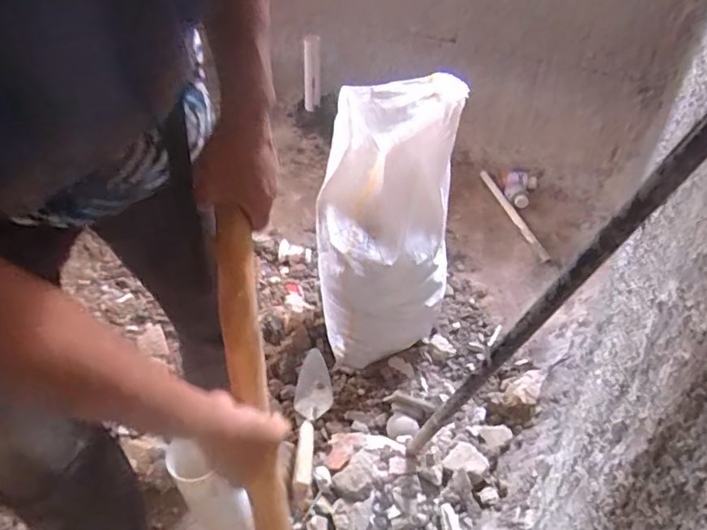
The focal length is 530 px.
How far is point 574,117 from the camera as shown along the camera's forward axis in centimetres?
156.2

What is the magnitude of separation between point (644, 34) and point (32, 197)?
4.859 feet

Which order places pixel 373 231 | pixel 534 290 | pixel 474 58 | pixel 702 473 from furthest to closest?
pixel 474 58 → pixel 534 290 → pixel 373 231 → pixel 702 473

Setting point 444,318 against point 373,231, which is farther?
point 444,318

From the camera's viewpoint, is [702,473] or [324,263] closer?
[702,473]

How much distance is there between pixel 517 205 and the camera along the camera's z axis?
1581 millimetres

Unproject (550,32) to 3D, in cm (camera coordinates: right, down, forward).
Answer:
(53.8, -63.6, 145.8)

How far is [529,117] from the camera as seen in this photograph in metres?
1.613

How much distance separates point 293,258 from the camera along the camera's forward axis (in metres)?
1.414

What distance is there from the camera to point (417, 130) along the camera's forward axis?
1025mm

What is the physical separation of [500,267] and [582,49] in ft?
2.072

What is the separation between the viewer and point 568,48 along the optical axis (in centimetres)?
146.2

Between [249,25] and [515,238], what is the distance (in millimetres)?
1192

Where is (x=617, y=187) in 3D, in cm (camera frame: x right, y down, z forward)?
(76.9, -22.6, 155.2)

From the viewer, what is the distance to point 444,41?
1612 millimetres

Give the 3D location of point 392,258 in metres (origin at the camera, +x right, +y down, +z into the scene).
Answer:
(0.074, -0.012, 1.026)

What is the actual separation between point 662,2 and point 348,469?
128.3 cm

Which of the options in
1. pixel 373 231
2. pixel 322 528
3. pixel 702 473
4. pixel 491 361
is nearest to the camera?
pixel 702 473

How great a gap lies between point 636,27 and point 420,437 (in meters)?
1.155

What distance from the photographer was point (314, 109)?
70.84 inches

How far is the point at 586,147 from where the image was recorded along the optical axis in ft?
5.213

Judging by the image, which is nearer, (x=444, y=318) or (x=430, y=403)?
(x=430, y=403)

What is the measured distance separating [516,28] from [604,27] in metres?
0.224
